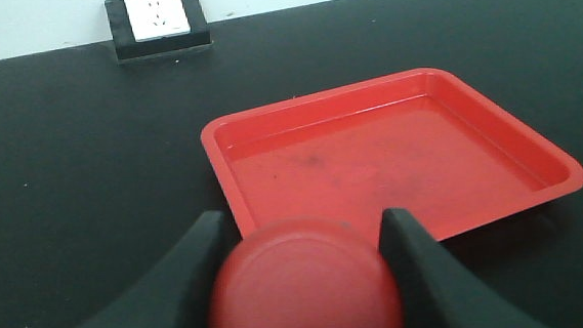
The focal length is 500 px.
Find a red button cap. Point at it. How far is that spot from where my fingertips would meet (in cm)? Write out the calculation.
Where the fingertips would meet: at (309, 243), depth: about 12.0 cm
Red button cap: at (304, 304), depth: about 9.0 cm
Forward = object depth - fingertip depth = 9.0 - 12.0 = -3.0 cm
Right of the fingertips: about -0.1 cm
Down from the fingertips: about 0.3 cm
Straight-line distance = sqrt(forward^2 + right^2 + down^2) = sqrt((-3.0)^2 + (-0.1)^2 + 0.3^2) = 3.0 cm
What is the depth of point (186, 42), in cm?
81.9
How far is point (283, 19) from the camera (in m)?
0.91
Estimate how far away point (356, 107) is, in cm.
63.9
